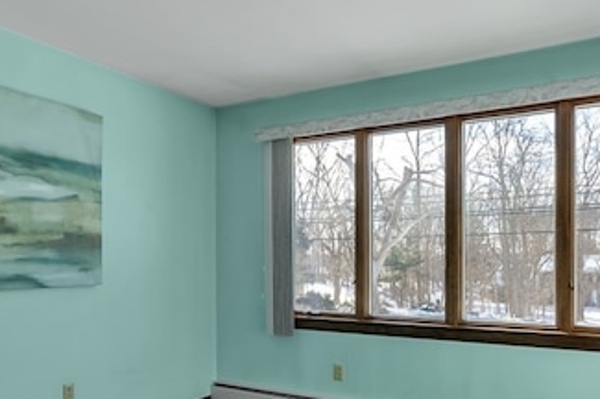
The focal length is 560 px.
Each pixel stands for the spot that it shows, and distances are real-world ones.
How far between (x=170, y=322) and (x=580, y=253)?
280 centimetres

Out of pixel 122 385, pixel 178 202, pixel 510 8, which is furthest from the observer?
pixel 178 202

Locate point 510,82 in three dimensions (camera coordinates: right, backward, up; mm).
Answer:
(1282, -3627, 697)

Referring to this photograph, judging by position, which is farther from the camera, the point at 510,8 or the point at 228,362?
the point at 228,362

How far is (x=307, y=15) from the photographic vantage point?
303 centimetres

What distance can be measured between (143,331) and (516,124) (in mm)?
2834

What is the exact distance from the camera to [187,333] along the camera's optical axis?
4258 mm

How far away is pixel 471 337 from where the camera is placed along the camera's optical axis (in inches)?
140

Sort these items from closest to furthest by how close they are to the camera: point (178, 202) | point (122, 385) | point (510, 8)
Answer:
point (510, 8), point (122, 385), point (178, 202)

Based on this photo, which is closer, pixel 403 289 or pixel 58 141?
pixel 58 141

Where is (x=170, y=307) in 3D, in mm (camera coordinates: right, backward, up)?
(-990, -4119, -828)

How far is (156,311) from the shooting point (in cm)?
398

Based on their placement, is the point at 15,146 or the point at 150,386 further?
the point at 150,386

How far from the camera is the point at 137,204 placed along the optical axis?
12.8 feet

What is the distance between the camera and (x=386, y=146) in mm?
4095

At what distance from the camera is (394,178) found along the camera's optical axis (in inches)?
158

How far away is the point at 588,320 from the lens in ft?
10.8

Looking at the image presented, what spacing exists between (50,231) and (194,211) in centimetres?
139

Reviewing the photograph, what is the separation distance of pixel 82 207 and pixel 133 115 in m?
0.84

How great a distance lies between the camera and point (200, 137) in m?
4.58

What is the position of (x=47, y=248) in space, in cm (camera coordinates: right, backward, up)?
(-149, -317, -29)

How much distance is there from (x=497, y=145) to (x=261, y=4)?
175cm

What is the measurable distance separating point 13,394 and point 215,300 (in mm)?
1899
